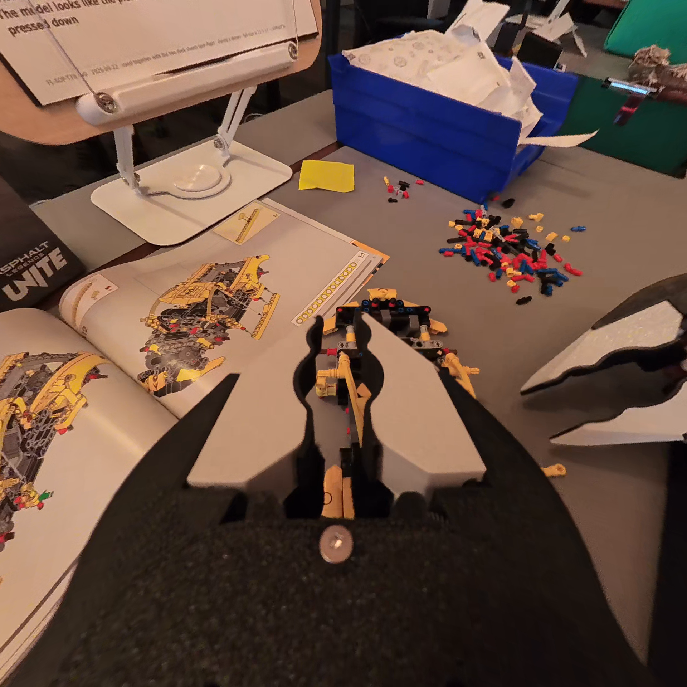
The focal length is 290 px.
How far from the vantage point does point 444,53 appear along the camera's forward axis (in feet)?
1.38

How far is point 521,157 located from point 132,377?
1.670ft

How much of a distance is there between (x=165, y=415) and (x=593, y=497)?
313mm

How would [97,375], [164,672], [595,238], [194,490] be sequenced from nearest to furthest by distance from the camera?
[164,672], [194,490], [97,375], [595,238]

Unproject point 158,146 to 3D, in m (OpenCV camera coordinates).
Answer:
(-1.106, -1.177, 1.725)

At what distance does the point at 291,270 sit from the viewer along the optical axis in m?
0.32

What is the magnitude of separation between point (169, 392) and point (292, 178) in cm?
34.6

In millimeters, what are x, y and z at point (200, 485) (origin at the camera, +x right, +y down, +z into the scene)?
(-31, 31, 63)

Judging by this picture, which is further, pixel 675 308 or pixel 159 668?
pixel 675 308

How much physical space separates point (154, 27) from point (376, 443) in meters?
0.35

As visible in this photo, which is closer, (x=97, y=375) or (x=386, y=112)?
(x=97, y=375)

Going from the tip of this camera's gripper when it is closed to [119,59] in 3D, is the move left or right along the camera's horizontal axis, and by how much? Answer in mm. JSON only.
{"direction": "left", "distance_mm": 168}

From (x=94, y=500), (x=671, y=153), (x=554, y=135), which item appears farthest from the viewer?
(x=671, y=153)

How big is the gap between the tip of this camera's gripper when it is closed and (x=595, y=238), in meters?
0.41

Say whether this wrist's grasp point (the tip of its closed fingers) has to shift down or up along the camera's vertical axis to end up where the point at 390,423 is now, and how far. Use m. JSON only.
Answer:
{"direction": "down", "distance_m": 0.036}

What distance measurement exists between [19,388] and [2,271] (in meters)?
0.12

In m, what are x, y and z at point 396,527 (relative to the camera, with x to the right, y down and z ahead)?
(0.010, 0.033, 0.052)

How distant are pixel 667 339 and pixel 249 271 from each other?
33.7 cm

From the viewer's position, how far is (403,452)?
70mm

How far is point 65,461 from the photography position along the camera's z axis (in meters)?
0.18

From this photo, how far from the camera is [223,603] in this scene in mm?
43

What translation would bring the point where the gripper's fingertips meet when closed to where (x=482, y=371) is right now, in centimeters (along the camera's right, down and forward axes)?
(12.5, 3.9, 10.8)

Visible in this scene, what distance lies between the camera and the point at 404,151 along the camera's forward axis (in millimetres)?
418

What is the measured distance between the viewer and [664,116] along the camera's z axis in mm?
610

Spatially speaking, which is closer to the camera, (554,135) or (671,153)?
(554,135)

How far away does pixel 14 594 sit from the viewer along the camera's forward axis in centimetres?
15.9

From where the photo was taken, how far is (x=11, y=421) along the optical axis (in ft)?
0.61
